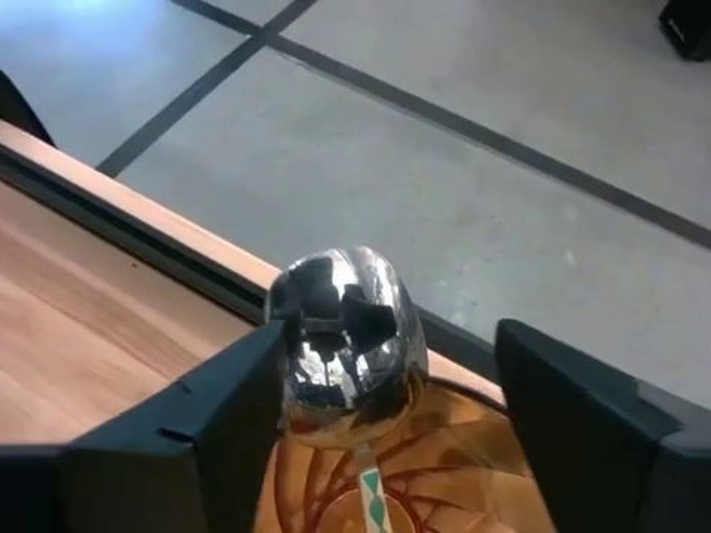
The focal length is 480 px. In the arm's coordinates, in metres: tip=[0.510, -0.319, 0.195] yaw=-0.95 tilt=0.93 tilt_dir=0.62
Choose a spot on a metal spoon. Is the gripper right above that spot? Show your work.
Metal spoon: at (342, 348)
Where the gripper would land: (402, 365)
Gap right in the picture ≈ -0.015 m
Gap up in the picture ≈ 0.003 m
Picture right, in the arm's axes = (cos(yaw), sin(yaw)) = (cos(-0.95), sin(-0.95)) = (0.582, -0.813)
Picture up, in the arm's axes = (-sin(yaw), cos(yaw)) = (0.813, 0.582)
Move = gap right × picture right + gap up × picture up = -0.015 × (0.582, -0.813) + 0.003 × (0.813, 0.582) = (-0.006, 0.014) m
New position = tip + move = (0.510, -0.319) + (-0.006, 0.014) = (0.504, -0.305) m
Distance to move = √((-0.006)² + 0.014²) = 0.015 m
Lined up (within 0.02 m)? 0.015 < 0.02, so yes
